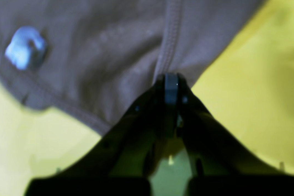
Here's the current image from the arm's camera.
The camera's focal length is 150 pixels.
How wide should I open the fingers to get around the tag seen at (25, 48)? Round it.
3 cm
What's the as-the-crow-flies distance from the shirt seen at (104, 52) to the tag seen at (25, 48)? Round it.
7 cm
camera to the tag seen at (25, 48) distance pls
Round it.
12 cm
